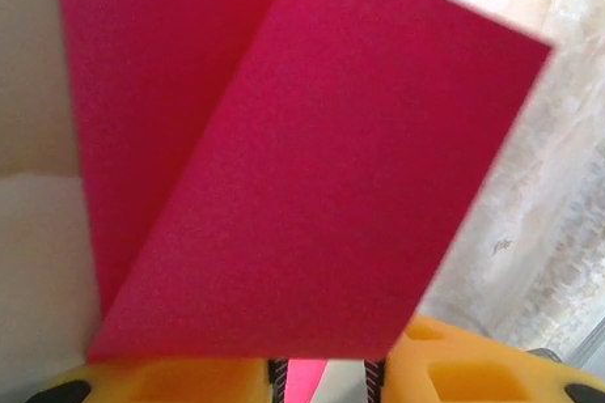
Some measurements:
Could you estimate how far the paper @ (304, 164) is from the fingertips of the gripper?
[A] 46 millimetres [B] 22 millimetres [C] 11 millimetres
[A]
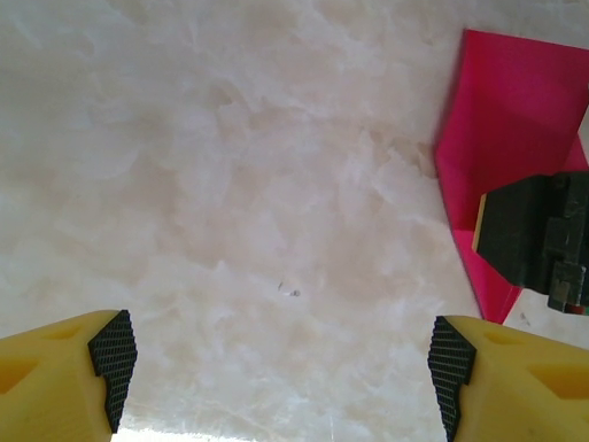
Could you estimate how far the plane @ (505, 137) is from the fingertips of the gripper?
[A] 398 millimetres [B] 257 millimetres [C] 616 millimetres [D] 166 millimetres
[B]
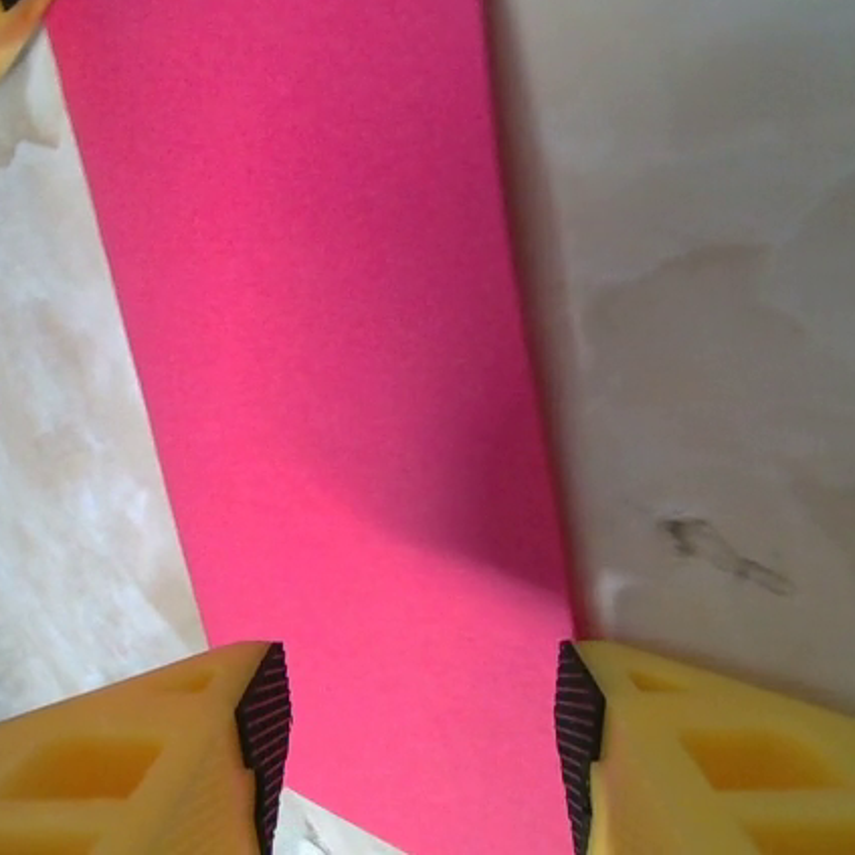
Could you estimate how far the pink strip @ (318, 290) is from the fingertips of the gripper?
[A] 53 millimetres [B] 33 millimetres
[A]
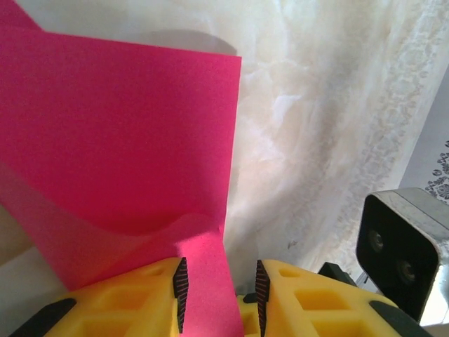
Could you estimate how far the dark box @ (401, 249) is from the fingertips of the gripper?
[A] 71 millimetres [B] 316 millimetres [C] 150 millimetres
[A]
